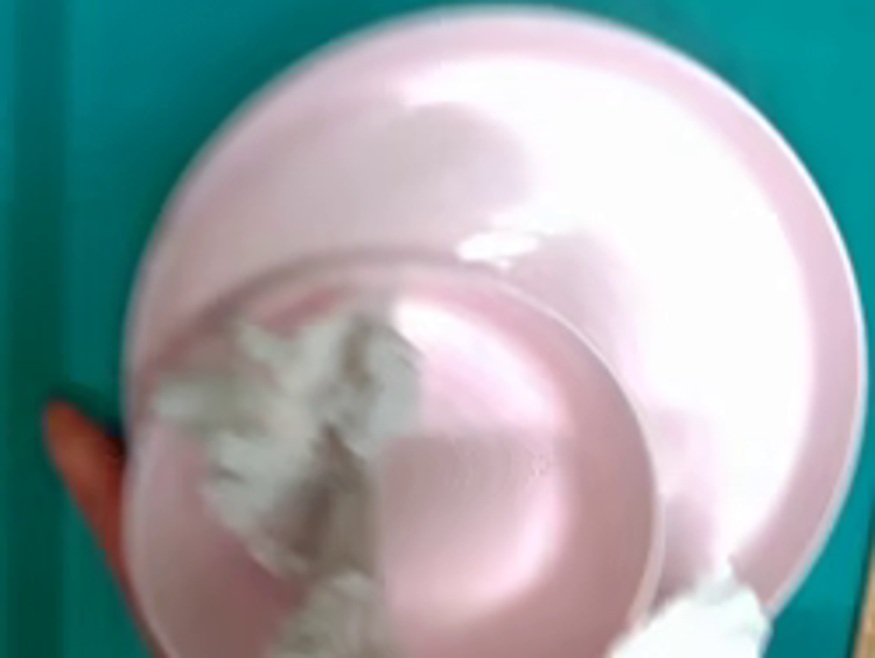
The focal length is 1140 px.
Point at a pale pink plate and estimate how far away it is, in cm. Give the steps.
Position in the image: (502, 138)
Edges: (208, 146), (864, 391)
Size in the image = sqrt((864 - 208)**2 + (391 - 146)**2) = 700 px
Real size ~ 17.5 cm
Depth = focal length * real size / size in the image = 1140 * 17.5 / 700 = 28.5 cm
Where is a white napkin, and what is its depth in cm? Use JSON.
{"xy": [292, 414], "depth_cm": 24.5}
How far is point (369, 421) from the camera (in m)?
0.244
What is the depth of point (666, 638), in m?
0.262
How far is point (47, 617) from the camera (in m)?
0.293
